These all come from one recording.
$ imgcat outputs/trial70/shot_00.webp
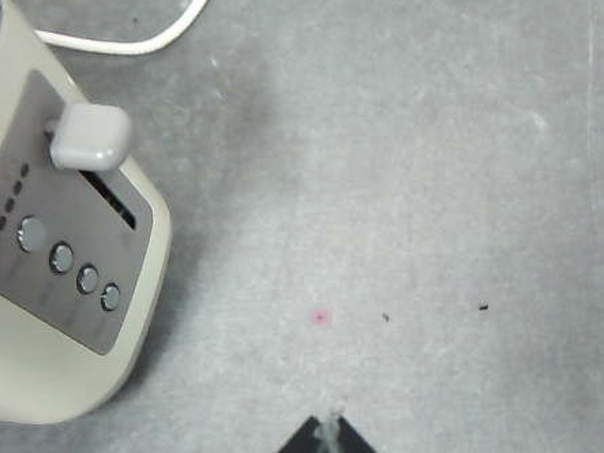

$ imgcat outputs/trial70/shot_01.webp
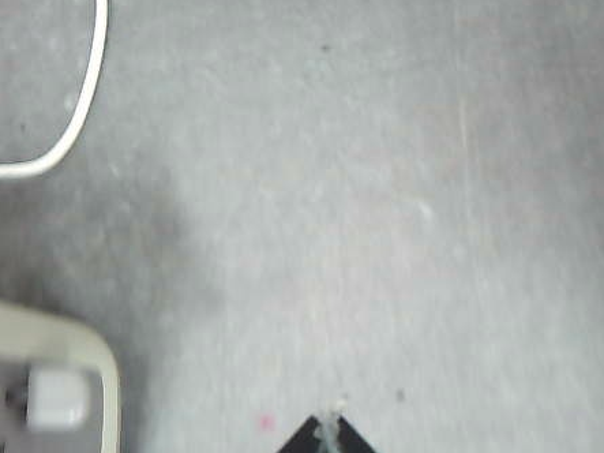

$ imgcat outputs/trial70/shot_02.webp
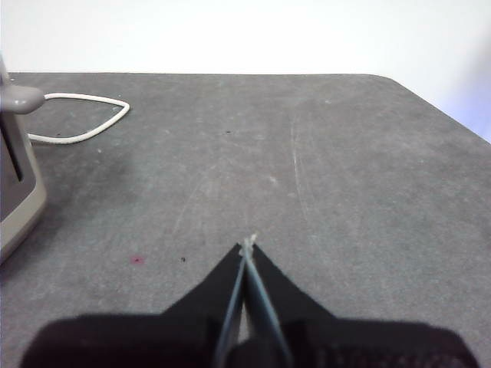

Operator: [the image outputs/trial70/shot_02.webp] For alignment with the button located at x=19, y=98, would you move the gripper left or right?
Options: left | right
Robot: left
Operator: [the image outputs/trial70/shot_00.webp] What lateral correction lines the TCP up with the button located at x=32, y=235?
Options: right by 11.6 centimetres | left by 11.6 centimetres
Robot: left by 11.6 centimetres
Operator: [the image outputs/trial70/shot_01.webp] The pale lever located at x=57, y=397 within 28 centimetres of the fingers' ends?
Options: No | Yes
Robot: Yes
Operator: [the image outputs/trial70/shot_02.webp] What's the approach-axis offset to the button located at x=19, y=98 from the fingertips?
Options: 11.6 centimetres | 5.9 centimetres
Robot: 11.6 centimetres
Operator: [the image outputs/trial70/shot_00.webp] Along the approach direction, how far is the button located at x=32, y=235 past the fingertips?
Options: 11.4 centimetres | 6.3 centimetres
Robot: 11.4 centimetres
